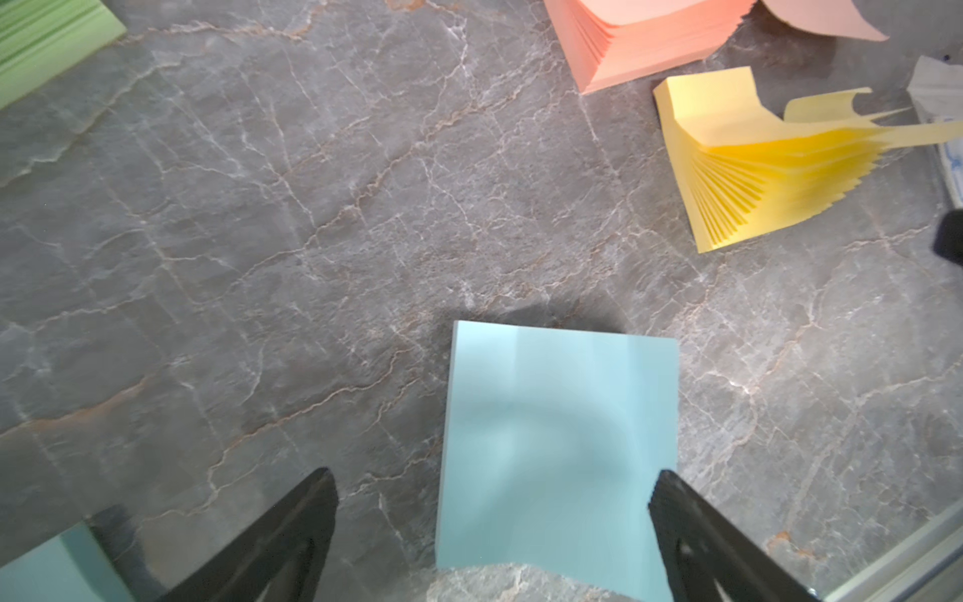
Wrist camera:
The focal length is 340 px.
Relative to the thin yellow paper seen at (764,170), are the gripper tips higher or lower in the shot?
Lower
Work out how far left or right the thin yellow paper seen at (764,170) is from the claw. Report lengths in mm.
Right 107 mm
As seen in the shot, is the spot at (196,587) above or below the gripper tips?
Below
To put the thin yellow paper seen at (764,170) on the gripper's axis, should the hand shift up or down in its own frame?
Up
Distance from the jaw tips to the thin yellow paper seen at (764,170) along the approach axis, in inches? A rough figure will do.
~3 in
